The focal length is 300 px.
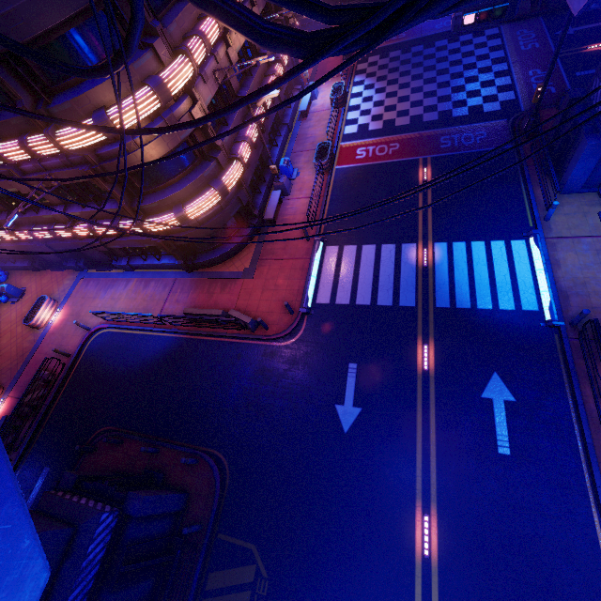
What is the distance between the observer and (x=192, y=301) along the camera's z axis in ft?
59.0

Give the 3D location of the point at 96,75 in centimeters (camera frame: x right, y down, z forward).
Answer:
(-229, -253, 338)

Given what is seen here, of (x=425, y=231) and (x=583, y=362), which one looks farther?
(x=425, y=231)

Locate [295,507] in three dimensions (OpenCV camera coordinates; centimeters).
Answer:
(-20, 791, 1148)

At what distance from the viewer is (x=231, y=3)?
8.18 ft

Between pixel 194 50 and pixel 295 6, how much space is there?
514 inches

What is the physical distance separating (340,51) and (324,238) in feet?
50.4

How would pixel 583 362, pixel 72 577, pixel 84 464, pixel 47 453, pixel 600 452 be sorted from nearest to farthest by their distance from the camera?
pixel 72 577 < pixel 600 452 < pixel 583 362 < pixel 84 464 < pixel 47 453

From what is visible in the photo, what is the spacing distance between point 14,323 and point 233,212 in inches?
737

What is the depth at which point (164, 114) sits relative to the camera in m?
12.4

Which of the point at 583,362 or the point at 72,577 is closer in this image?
the point at 72,577

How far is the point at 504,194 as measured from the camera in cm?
1587

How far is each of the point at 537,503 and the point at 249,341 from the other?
41.8 feet

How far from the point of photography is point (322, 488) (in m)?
11.5

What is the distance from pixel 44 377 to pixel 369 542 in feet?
62.9

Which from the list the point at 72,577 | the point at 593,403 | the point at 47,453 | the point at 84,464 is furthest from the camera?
the point at 47,453

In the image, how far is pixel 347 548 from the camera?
10438 mm

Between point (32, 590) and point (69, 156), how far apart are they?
15003 millimetres

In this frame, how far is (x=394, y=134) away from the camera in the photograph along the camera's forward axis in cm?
2078

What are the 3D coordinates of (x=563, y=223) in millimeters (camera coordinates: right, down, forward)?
(12251, -3603, 13977)

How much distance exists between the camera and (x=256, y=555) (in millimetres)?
11062

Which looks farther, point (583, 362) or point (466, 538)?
point (583, 362)

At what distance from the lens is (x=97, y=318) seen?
19562 mm
